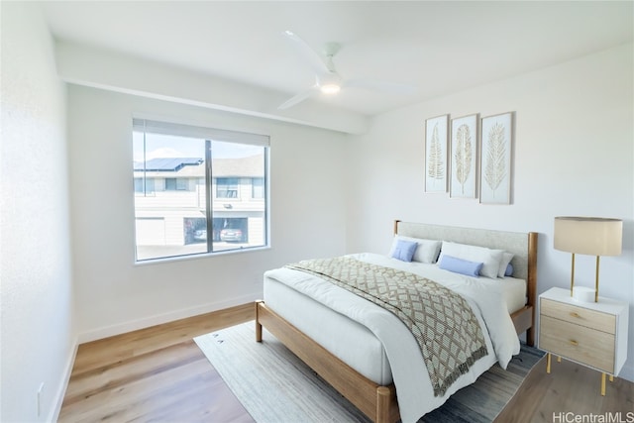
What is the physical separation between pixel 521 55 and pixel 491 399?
2747 millimetres

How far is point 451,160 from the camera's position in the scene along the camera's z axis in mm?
3539

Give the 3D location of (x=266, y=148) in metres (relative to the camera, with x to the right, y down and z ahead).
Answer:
(-0.68, -0.87, 4.11)

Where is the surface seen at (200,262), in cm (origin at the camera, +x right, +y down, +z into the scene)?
(-139, 60, 358)

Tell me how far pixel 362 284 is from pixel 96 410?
2028mm

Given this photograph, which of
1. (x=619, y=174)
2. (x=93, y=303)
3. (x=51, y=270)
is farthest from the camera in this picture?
(x=93, y=303)

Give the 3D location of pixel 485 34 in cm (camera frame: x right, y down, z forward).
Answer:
(125, -131, 221)

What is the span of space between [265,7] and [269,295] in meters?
2.30

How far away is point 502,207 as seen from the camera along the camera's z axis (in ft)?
10.3

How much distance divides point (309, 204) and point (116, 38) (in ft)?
9.58

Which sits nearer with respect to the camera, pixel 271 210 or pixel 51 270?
pixel 51 270

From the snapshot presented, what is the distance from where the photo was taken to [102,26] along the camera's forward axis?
2135 mm

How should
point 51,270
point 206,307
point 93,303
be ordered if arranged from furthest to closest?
point 206,307, point 93,303, point 51,270

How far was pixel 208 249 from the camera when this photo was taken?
3.73 metres

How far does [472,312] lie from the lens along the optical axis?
218 cm

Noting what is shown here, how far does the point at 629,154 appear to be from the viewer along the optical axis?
7.88 ft

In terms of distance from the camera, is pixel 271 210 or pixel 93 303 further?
pixel 271 210

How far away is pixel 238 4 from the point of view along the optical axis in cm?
189

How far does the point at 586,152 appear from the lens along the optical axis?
103 inches

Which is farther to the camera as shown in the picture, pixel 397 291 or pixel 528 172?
pixel 528 172

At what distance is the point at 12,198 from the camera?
52.1 inches

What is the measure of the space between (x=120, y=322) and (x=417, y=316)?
2944mm

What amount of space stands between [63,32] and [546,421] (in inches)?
170
